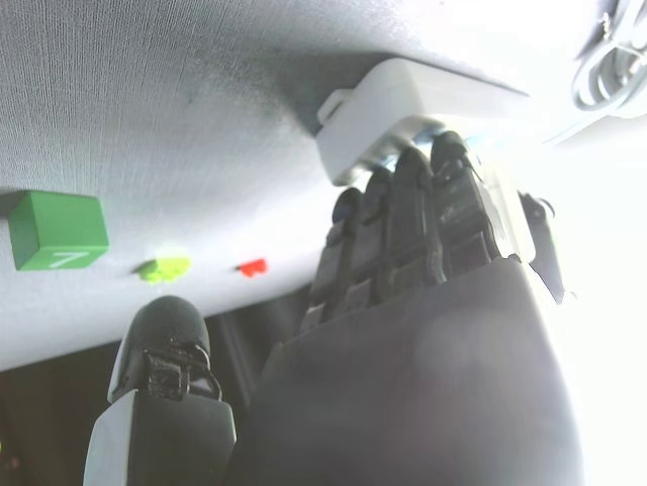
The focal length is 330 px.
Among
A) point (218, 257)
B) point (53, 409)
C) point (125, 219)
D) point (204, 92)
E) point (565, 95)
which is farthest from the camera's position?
point (53, 409)

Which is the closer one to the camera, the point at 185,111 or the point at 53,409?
the point at 185,111

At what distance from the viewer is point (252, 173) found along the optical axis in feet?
0.604

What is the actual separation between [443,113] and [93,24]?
0.373ft

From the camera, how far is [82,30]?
80mm

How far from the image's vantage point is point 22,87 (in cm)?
8.7

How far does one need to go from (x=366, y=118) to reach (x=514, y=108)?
0.099m

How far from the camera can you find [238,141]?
14.9 cm

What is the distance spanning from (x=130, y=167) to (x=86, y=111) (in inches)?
1.49

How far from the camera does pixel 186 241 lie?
0.813 feet

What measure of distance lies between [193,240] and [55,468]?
0.660 m

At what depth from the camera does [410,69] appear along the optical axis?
0.132 meters

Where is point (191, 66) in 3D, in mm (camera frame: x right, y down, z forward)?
(-48, -59, 103)

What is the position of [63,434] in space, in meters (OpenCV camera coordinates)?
(-0.515, 0.337, 0.589)

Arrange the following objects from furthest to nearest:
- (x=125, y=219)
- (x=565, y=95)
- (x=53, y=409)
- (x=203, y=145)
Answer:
(x=53, y=409) → (x=565, y=95) → (x=125, y=219) → (x=203, y=145)

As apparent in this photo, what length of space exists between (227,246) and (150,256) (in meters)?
0.065

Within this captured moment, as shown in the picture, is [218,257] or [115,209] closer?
[115,209]

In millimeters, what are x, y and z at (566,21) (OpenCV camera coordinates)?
(104, -107, 148)

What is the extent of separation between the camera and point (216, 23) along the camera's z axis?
0.092 meters

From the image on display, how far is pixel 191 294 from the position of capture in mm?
449

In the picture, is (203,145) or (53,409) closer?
(203,145)

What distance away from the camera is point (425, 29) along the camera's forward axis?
0.125m

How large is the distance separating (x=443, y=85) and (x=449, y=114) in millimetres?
22
